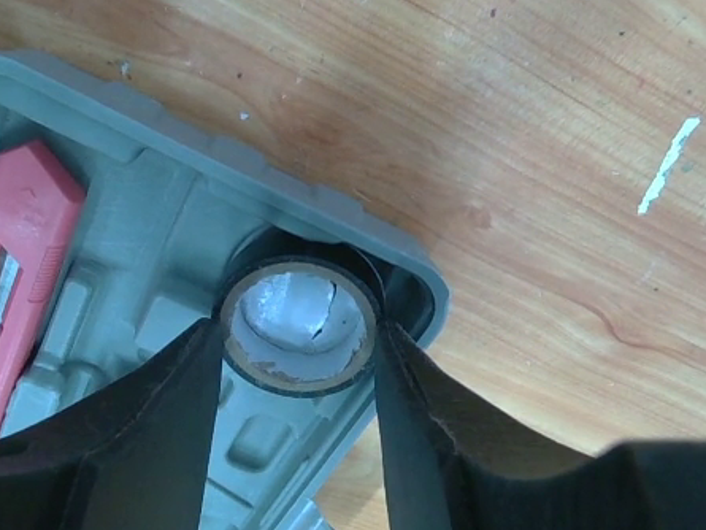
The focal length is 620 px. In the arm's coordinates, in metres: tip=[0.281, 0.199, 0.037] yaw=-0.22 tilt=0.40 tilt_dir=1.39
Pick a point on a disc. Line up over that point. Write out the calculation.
Disc: pixel (299, 329)
Going straight down, the gripper lands at: (299, 318)
Error right in the picture ~ 0.000 m
Error up in the picture ~ -0.003 m
Picture right, in the arm's axes = (cos(yaw), sin(yaw)) = (cos(-0.22), sin(-0.22)) = (0.976, -0.218)
Picture up, in the arm's axes = (-sin(yaw), cos(yaw)) = (0.218, 0.976)
Move = error right * picture right + error up * picture up = 0.000 * (0.976, -0.218) + (-0.003) * (0.218, 0.976) = (-0.001, -0.003) m
Target = tip + move = (0.281, 0.199) + (-0.001, -0.003) = (0.280, 0.196) m
Length of the move = sqrt((-0.001)**2 + (-0.003)**2) = 0.003 m
Already lined up (within 0.02 m)? 0.003 < 0.02, so yes
